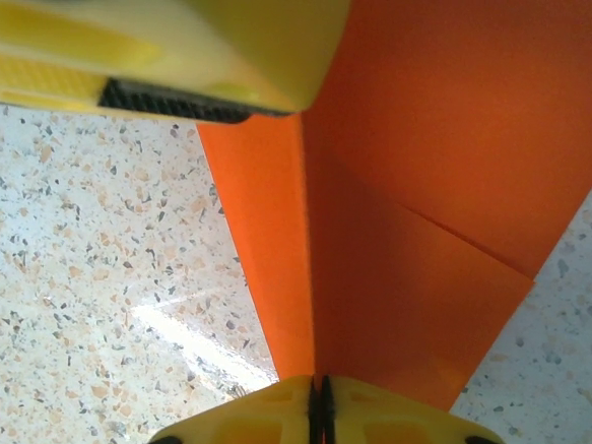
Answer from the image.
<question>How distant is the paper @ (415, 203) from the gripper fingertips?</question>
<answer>0.052 metres</answer>
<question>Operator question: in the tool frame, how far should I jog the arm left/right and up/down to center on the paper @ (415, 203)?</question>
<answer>0.024 metres right, then 0.038 metres up</answer>
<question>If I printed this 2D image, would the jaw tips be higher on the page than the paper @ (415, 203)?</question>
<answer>no</answer>
